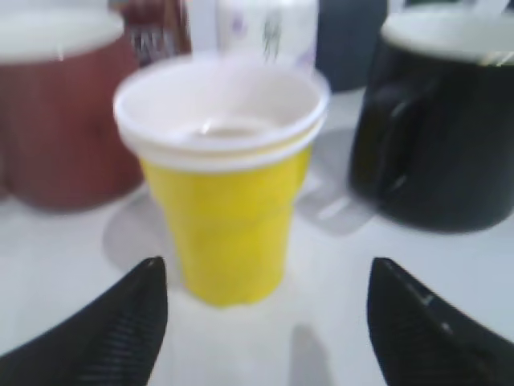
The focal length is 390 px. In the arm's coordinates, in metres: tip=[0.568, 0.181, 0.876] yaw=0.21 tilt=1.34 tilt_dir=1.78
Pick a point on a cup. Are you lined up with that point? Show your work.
Cup: at (217, 149)
Where the gripper would land if lowered vertically: (261, 379)
Gap right in the image ≈ -0.015 m
Gap up in the image ≈ 0.023 m
Image right, in the arm's axes = (cos(yaw), sin(yaw)) = (cos(0.21), sin(0.21)) = (0.978, 0.208)
Image up, in the arm's axes = (-sin(yaw), cos(yaw)) = (-0.208, 0.978)
Move = gap right × image right + gap up × image up = -0.015 × (0.978, 0.208) + 0.023 × (-0.208, 0.978) = (-0.019, 0.019) m
Goal = tip + move = (0.568, 0.181) + (-0.019, 0.019) = (0.549, 0.200) m
Distance to move = √((-0.019)² + 0.019²) = 0.027 m
Lined up (within 0.02 m)? 0.027 ≥ 0.02, so no
